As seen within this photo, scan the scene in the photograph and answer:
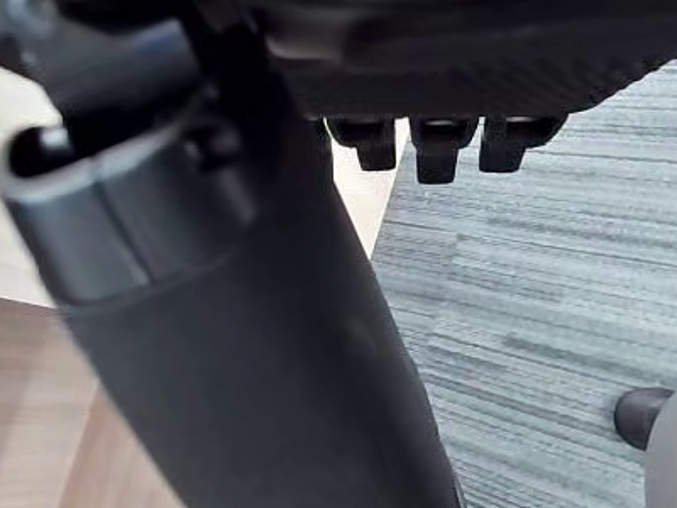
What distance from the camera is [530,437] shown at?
0.552m

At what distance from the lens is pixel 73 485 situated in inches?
30.46

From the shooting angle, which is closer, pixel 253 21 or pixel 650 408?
pixel 253 21

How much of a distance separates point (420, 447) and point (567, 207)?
0.599m

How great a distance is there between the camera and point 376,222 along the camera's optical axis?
2.357 ft

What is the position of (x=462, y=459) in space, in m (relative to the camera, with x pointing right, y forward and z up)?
(0.147, 0.583, -0.244)

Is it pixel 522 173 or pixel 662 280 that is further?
pixel 522 173

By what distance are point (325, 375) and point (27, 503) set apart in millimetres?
882

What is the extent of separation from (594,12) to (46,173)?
0.054 m

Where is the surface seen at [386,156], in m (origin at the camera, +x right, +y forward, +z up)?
(0.013, 0.134, 0.025)

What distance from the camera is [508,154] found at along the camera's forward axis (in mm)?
128

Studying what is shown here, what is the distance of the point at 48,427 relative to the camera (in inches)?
29.48

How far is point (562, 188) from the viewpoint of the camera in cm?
60.7

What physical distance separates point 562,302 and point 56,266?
0.599 m

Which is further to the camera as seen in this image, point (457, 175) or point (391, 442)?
point (457, 175)

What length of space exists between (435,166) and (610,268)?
1.640 ft

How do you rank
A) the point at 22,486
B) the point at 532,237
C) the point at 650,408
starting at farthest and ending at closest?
the point at 22,486 → the point at 532,237 → the point at 650,408

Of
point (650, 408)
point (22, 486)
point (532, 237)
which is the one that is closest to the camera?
point (650, 408)

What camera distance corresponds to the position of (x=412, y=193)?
2.332ft

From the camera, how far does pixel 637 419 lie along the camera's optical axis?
48.7 cm

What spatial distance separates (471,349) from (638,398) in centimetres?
18.8

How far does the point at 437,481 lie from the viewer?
0.070 m

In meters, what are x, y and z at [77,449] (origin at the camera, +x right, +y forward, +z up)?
(-0.392, 0.789, -0.295)
